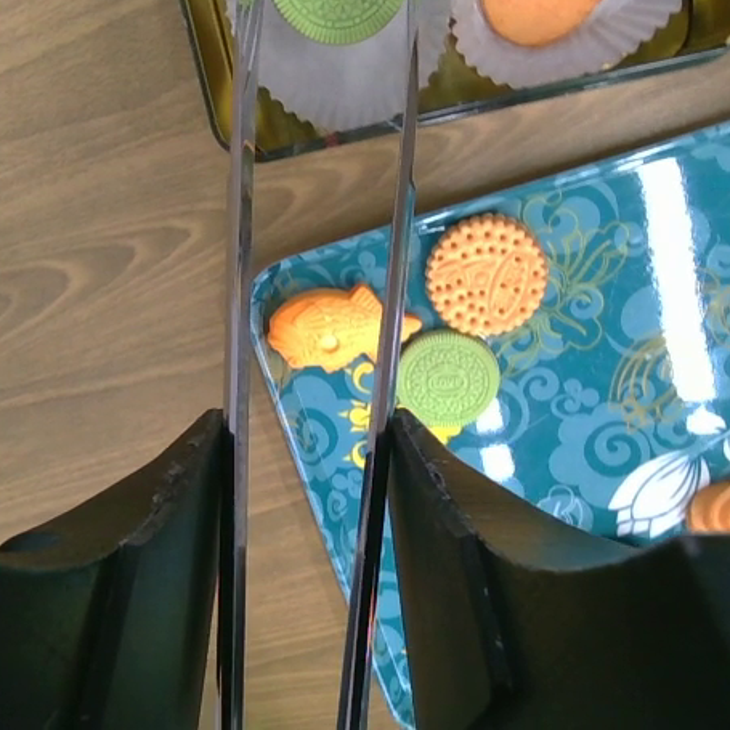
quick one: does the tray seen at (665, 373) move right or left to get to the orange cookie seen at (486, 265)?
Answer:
left
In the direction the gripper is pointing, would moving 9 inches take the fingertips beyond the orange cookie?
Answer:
yes
